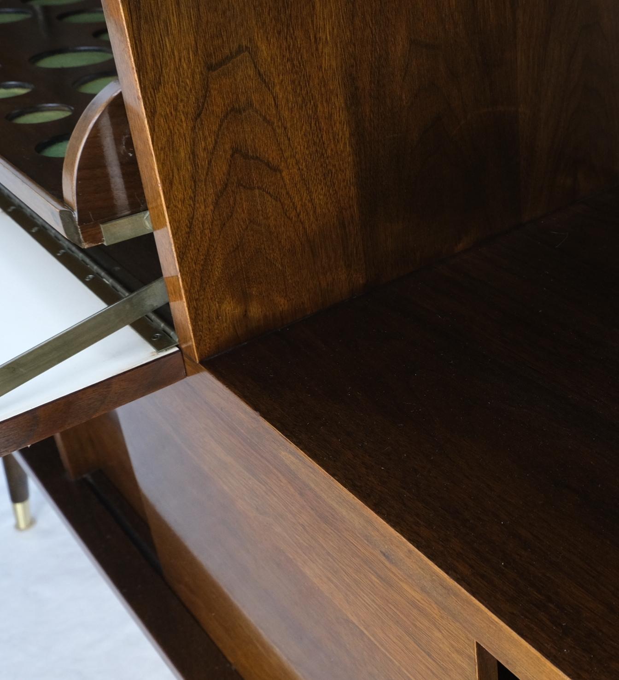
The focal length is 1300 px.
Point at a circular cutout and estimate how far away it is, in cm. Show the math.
Pixel: (72, 57)
Opposite edges: (31, 61), (111, 54)
Size in pixels = √((111 − 31)² + (61 − 54)²) = 80 px
Actual size ≈ 7.3 cm
Distance from the camera = focal length × actual size / size in pixels = 1300 × 7.3 / 80 = 118.6 cm
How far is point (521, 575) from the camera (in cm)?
75.2
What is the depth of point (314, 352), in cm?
94.4
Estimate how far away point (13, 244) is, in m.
1.154
